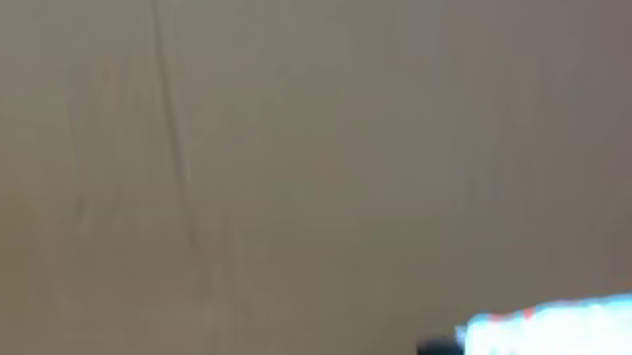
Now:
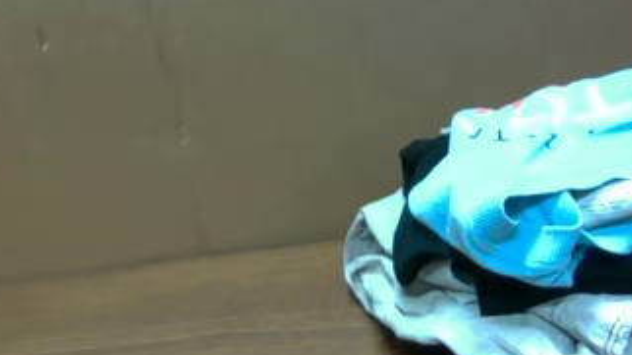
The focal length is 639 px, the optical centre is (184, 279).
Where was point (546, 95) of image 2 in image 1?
[555, 314]
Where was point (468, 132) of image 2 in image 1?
[481, 352]
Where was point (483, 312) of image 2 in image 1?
out of view
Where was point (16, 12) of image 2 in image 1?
[61, 191]
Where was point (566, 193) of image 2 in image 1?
out of view
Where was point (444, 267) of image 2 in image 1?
out of view
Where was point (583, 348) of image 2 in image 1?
out of view
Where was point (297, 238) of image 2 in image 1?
out of view
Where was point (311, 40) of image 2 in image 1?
[333, 232]
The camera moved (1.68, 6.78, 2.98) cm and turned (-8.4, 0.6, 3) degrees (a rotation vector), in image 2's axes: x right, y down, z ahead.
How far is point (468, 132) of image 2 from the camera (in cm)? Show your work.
Same point in image 1: (481, 352)
Lens distortion: small
Without the rotation = (481, 352) rotated by (8.4, -0.6, -3) degrees = (473, 243)
Disparity in y = 243 - 132 = 111 px
Pixels from centre = 243 - 279 = -36 px
Depth = (focal length * move down - pixels from centre * move ahead) / disparity = (639 * 6.78 - (-36) * 2.98) / 111 = (4332.42 - (-107.28)) / 111 = 4439.7 / 111 = 40.0 cm
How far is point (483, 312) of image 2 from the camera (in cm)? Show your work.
Same point in image 1: out of view, so can't triangulate
Estimated depth ≈ 34.7 cm
